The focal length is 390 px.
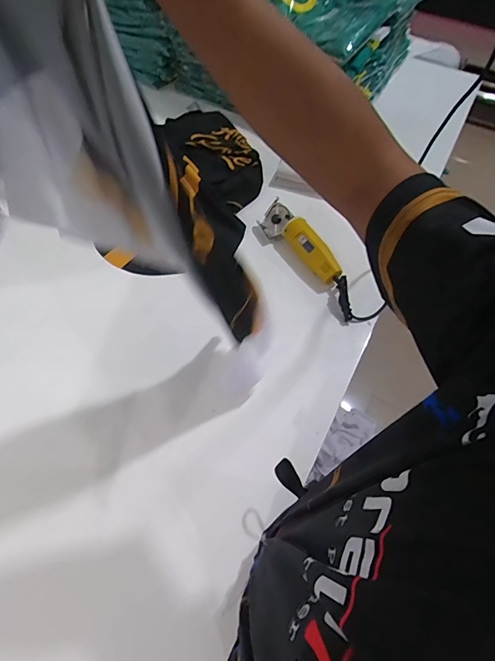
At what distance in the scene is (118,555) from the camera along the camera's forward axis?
1.962 ft

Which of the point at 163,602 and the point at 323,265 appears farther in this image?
the point at 323,265

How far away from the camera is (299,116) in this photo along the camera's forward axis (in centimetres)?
31.1

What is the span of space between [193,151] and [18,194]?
0.756m

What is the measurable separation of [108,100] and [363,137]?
8.94 inches

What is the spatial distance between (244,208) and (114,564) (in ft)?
2.566

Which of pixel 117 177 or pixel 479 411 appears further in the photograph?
pixel 117 177

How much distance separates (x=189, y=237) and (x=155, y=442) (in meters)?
0.420

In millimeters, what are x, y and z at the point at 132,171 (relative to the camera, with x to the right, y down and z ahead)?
(-117, -162, 402)

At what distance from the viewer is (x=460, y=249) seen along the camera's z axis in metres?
0.272

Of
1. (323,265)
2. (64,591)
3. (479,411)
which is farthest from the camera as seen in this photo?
(323,265)

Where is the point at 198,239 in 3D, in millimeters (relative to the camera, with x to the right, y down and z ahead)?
(-59, -110, 477)

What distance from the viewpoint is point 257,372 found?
0.726 meters

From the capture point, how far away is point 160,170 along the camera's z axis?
407mm

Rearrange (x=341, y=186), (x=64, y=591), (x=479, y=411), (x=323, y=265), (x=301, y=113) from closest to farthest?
(x=479, y=411)
(x=301, y=113)
(x=341, y=186)
(x=64, y=591)
(x=323, y=265)

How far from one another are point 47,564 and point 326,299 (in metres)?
0.678

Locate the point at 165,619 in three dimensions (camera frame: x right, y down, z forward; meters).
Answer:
(-0.120, 0.424, 0.580)

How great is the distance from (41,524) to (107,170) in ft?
1.685

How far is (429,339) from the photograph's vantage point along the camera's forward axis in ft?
1.005

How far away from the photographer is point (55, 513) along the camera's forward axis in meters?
0.597

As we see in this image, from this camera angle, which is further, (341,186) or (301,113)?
(341,186)

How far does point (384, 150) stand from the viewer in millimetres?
329

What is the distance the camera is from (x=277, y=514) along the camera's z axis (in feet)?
2.137
